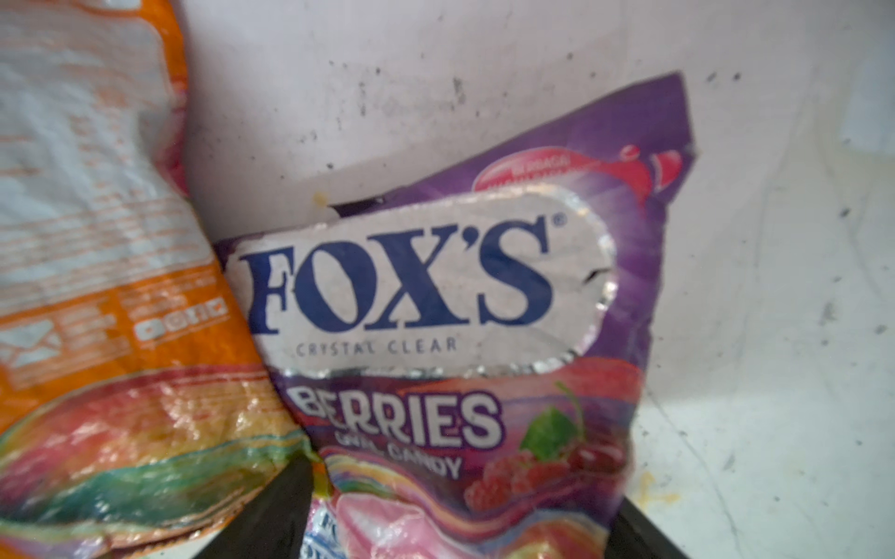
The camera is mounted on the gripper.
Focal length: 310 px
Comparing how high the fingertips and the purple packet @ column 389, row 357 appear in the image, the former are lower.
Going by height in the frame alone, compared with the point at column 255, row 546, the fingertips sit higher.
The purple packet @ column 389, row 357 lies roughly 0.047 m from the fingertips.
